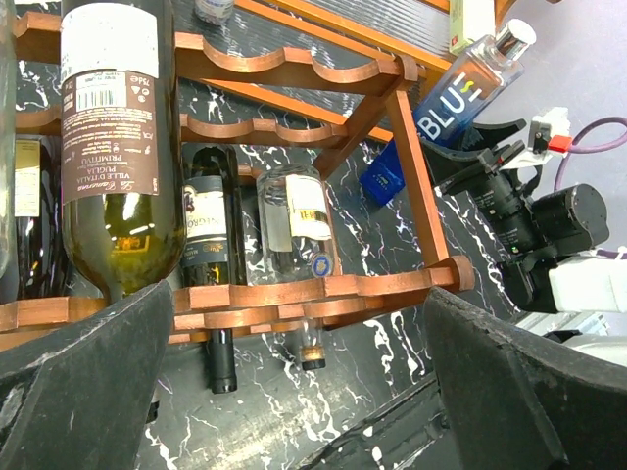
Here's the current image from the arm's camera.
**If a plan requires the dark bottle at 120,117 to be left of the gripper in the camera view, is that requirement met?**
yes

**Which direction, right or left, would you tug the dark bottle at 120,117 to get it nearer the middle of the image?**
right

